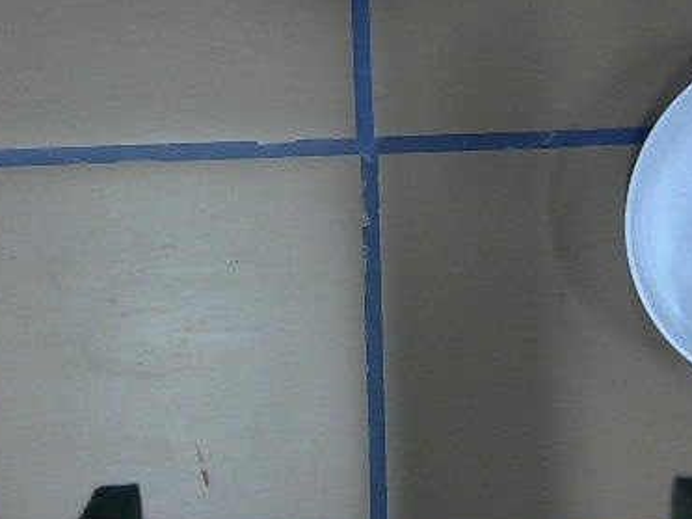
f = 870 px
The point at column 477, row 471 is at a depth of 53.7 centimetres.
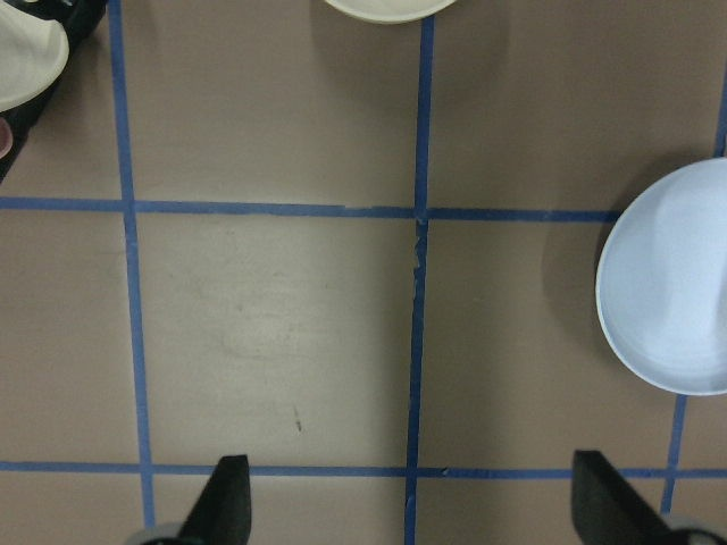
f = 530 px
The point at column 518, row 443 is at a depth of 49.1 centimetres.
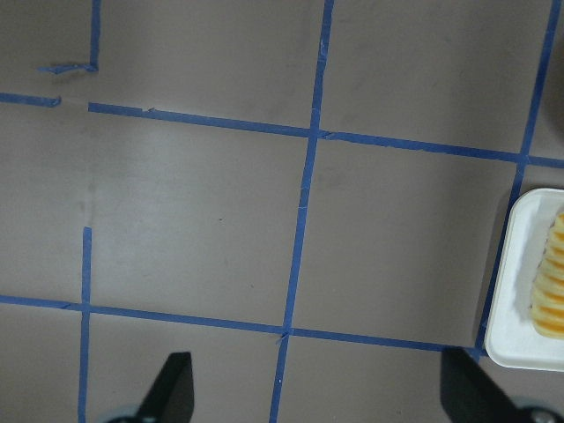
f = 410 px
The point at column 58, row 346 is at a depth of 50.1 centimetres.
